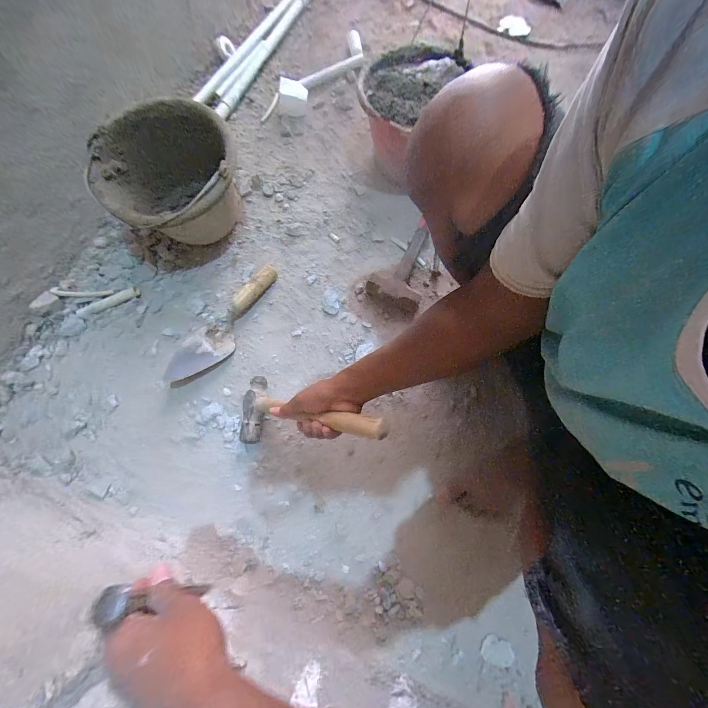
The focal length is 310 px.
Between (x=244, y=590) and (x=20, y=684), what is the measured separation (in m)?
0.30

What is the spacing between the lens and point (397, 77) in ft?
1.86

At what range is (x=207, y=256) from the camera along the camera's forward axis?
0.67 meters

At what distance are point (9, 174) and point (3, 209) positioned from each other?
67 mm

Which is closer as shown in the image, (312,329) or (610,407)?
(610,407)

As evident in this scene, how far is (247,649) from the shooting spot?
39.6 cm

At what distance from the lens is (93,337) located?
63.9 cm

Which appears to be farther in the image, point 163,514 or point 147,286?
point 147,286

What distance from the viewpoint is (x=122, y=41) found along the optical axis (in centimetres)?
69.1

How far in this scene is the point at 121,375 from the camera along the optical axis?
61.5 centimetres

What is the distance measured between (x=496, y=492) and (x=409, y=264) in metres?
0.46

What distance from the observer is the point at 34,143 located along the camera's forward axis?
551 mm

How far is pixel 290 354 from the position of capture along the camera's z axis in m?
0.62

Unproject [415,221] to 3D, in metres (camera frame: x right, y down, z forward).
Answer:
(0.134, -0.286, 0.664)

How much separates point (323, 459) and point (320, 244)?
17.74 inches

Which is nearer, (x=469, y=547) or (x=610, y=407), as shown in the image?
(x=610, y=407)

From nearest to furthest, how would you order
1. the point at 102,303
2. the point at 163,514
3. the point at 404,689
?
the point at 404,689 < the point at 163,514 < the point at 102,303

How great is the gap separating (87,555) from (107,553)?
25 mm

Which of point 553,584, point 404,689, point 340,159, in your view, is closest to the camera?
point 553,584

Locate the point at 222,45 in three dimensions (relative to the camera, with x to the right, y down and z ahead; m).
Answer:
(-0.340, -0.796, 0.793)

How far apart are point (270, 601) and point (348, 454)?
0.26m

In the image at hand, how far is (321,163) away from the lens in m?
0.73

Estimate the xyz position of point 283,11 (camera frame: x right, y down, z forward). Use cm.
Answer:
(-17.6, -85.5, 76.8)
